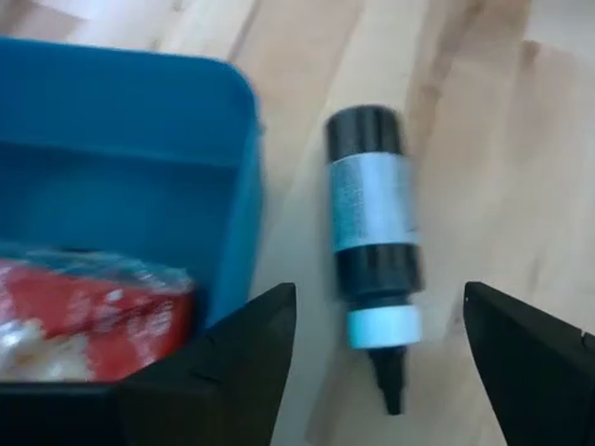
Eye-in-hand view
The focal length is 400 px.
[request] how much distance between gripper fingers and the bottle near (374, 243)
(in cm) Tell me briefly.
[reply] 4.0 centimetres from the fingertips.
